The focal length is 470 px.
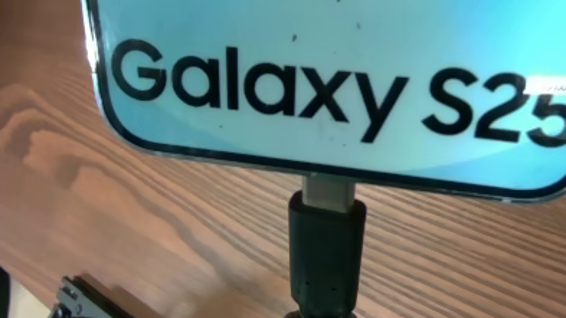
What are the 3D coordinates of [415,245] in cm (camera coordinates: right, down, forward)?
(9.9, 6.4, 34.0)

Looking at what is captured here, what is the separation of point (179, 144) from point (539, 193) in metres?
0.051

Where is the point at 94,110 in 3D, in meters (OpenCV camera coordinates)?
(-0.230, -0.060, 0.595)

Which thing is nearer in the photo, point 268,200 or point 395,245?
point 395,245

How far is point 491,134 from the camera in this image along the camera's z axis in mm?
59

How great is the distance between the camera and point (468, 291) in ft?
1.028

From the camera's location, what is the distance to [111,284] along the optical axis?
0.526m

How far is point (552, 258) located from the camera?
287 millimetres

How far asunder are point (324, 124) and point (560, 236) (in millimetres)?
288

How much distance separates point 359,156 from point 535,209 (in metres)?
0.283

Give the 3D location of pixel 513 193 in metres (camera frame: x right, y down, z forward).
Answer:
(0.031, 0.005, 0.061)

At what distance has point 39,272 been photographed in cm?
60.7

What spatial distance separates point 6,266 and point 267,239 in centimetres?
43.2

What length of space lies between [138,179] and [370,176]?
492mm

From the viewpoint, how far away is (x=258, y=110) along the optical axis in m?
0.066

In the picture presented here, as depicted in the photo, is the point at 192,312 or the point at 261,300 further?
the point at 192,312

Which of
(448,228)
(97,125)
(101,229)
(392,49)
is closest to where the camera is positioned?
(392,49)

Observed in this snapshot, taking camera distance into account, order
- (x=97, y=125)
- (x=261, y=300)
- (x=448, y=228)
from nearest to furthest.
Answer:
(x=448, y=228) → (x=261, y=300) → (x=97, y=125)

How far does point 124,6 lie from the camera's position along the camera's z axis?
0.066m

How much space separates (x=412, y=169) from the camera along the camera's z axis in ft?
0.207

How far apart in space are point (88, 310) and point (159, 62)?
1.662ft

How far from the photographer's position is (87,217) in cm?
56.9

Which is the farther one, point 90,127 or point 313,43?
point 90,127
